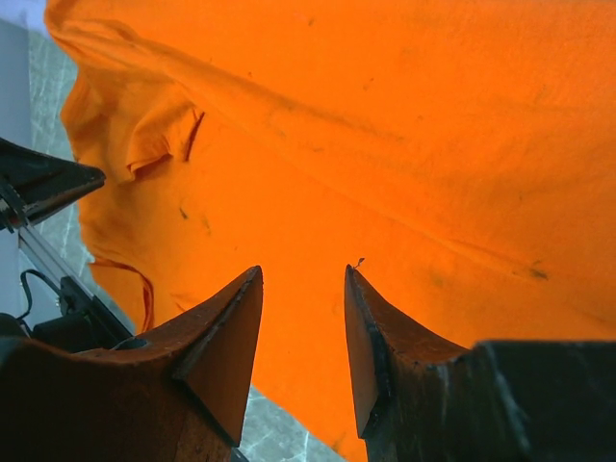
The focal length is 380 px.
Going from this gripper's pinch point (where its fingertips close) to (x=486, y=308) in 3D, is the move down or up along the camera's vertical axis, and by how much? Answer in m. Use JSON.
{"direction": "down", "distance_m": 0.025}

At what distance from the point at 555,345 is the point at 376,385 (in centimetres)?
4.2

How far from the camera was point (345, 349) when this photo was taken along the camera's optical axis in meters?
0.27

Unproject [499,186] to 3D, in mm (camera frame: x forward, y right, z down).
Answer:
(188, 92, -21)

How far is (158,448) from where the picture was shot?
6.2 cm

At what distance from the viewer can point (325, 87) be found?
0.24 m

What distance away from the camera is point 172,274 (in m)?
0.38

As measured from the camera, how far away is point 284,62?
0.25 metres

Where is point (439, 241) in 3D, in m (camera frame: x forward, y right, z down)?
(0.212, 0.070, 0.007)

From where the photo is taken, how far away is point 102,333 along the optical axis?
1.610 feet

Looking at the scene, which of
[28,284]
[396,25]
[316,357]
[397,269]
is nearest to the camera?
[396,25]

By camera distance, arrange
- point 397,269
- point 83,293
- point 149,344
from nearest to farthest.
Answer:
point 149,344
point 397,269
point 83,293

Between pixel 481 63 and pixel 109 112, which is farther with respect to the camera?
pixel 109 112

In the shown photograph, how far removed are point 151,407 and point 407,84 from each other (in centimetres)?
19.9

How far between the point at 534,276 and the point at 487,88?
0.315ft

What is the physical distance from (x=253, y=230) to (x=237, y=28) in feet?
0.49

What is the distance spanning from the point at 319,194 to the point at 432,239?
0.08 m

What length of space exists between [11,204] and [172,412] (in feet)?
1.17

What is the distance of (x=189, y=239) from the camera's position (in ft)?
1.17

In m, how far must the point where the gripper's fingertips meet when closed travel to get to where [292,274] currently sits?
0.14

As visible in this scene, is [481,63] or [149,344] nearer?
[149,344]

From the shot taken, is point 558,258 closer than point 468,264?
Yes

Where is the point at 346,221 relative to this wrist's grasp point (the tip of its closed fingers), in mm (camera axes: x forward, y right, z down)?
(100, 25, -23)

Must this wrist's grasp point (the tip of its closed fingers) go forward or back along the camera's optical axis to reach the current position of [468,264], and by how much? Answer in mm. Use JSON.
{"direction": "forward", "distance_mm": 57}

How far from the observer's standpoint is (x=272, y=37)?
0.26m

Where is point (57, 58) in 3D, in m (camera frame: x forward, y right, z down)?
(0.475, -0.328, -0.217)

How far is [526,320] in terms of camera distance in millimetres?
193
